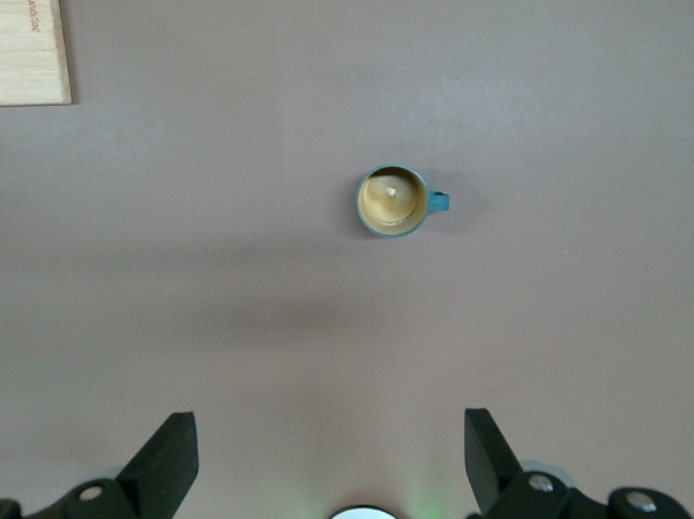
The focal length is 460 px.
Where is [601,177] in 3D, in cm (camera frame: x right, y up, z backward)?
(32.4, 10.5, -56.5)

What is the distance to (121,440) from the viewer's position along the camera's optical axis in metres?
0.707

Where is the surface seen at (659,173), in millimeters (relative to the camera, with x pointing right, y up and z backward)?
(395, 109, -558)

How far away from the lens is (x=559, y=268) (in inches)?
23.38

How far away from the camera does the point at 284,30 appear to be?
56.3 cm

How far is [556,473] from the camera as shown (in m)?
0.655

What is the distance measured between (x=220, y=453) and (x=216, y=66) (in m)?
0.553

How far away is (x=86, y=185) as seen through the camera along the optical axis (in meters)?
0.626

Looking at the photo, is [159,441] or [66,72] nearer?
[159,441]

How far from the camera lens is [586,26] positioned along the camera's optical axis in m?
0.530

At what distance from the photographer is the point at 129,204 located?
2.057 feet

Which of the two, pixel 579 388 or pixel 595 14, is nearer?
pixel 595 14

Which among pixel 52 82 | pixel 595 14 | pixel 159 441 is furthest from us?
pixel 52 82

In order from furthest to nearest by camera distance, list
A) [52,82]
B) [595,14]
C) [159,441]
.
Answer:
[52,82] → [595,14] → [159,441]

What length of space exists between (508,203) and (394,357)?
260 millimetres

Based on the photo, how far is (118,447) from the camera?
710mm

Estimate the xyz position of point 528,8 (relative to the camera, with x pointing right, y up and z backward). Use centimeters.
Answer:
(21.8, 30.2, -53.3)

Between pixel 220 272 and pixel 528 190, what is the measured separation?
42.5 cm

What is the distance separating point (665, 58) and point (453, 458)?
0.597 metres

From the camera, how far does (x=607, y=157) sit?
0.559m

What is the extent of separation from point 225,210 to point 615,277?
1.728 ft

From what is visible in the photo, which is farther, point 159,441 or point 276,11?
point 276,11

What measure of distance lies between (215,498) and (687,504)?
702 millimetres
